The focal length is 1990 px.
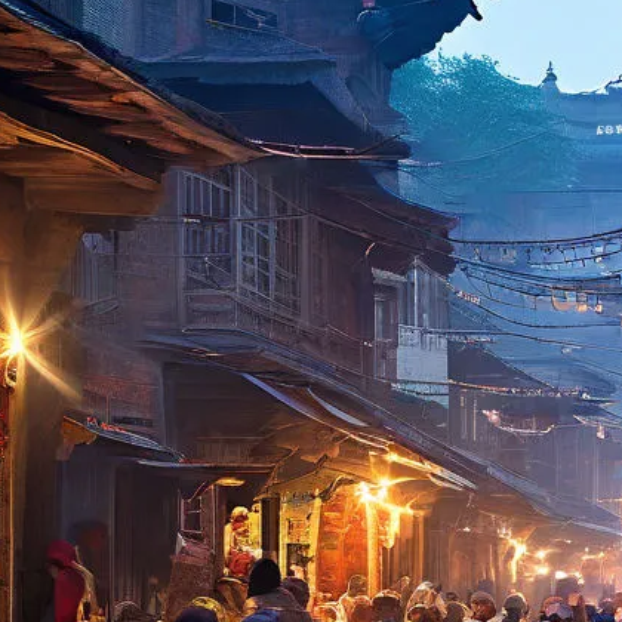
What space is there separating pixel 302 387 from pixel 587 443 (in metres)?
50.3

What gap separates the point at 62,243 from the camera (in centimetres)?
1343

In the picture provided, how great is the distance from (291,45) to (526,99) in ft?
134

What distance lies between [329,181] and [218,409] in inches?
300

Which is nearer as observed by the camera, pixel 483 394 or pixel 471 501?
pixel 471 501

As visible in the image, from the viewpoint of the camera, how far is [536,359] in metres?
67.1

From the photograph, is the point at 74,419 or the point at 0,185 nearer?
the point at 0,185

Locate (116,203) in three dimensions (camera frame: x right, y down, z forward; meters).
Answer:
(-1.26, -0.70, 13.06)

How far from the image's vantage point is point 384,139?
1009 inches

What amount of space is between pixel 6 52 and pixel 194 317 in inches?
597

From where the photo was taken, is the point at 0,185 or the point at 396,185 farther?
the point at 396,185

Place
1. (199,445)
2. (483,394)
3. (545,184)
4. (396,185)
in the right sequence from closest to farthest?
(199,445) < (396,185) < (483,394) < (545,184)

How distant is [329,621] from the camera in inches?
1070

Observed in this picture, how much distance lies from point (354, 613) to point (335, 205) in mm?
7360

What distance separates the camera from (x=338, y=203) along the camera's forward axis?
31829mm

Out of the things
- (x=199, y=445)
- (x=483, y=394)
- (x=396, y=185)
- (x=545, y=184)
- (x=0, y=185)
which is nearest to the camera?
(x=0, y=185)

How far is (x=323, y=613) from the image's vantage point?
2715 cm

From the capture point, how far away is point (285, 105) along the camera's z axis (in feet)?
84.2

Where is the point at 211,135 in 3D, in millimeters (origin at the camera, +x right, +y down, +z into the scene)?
(-585, -1031, 11798)

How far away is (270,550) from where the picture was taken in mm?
26820

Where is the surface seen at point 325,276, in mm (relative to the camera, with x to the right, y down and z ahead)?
(229, -556, 31916)

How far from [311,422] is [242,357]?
1221 mm

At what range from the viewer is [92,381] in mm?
21092
